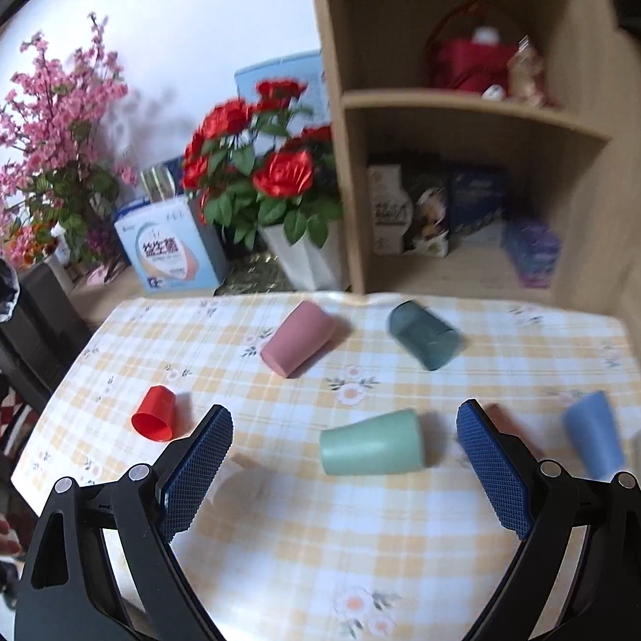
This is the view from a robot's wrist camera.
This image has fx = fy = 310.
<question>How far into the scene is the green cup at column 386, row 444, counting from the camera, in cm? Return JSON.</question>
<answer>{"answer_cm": 28.8}</answer>
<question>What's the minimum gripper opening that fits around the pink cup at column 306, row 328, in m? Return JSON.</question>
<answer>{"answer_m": 0.064}</answer>
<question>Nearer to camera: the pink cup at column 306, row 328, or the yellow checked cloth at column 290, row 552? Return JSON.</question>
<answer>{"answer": "yellow checked cloth"}</answer>
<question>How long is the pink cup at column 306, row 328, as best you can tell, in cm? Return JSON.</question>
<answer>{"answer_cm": 11.2}</answer>
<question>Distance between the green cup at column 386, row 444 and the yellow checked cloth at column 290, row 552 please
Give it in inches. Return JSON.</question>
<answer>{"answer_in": 6.4}</answer>
